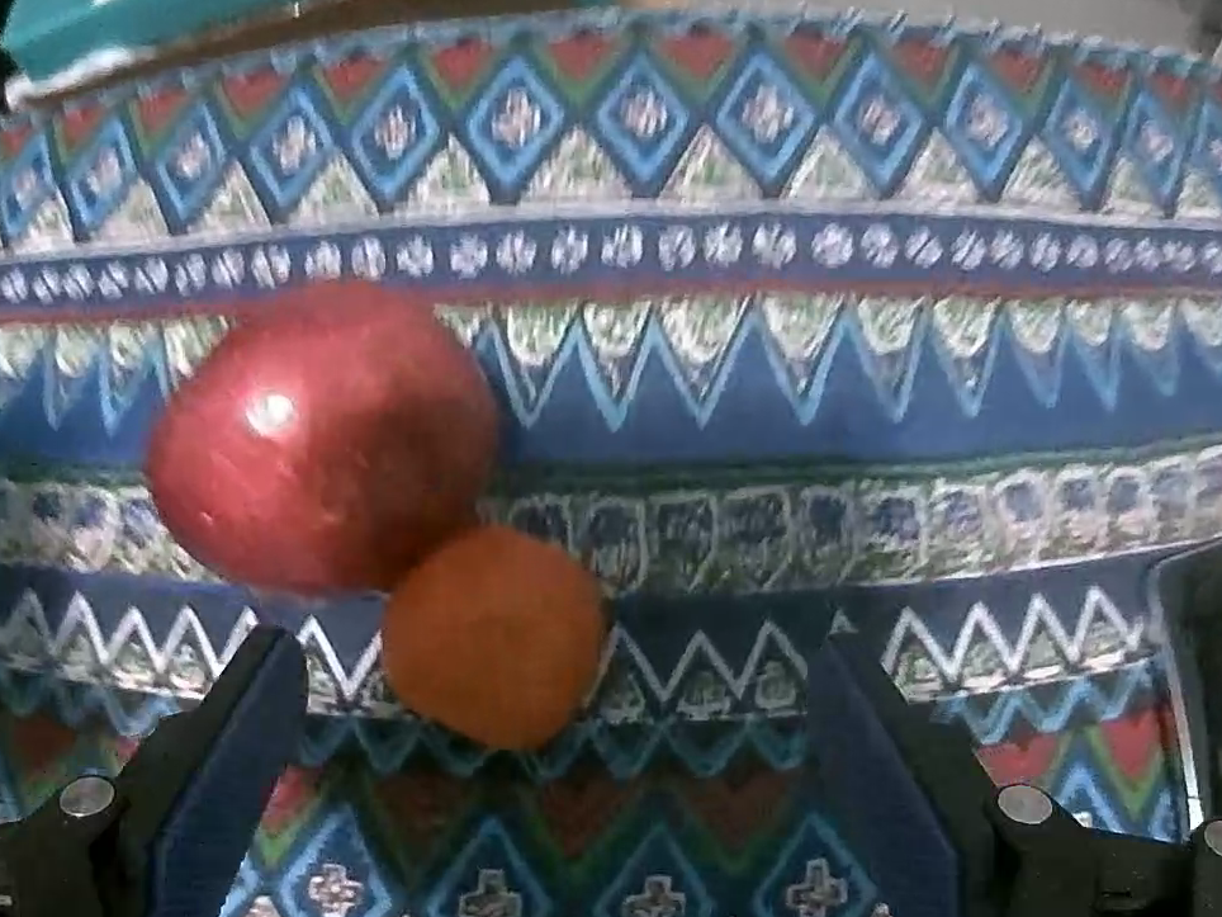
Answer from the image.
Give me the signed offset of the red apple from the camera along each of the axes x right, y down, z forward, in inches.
(-1.6, 0.0, 5.3)
